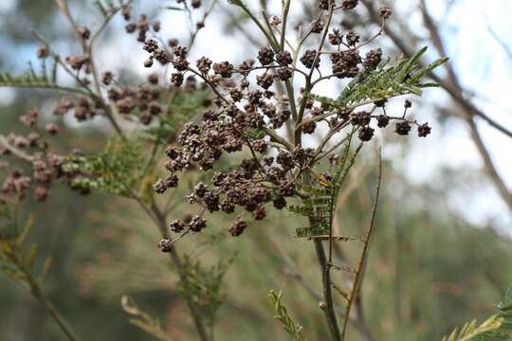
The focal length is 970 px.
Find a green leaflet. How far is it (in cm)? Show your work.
Position in the image: (384, 83)
Opposite edges: (321, 102), (447, 61)
Size in the image = √((447 - 321)² + (102 - 61)²) = 133 px
Actual size ≈ 6.5 cm
Distance = focal length · actual size / size in the image = 970 · 6.5 / 133 = 47.4 cm
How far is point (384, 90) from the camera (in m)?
0.473
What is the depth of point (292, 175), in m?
0.506
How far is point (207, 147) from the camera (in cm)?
49.0
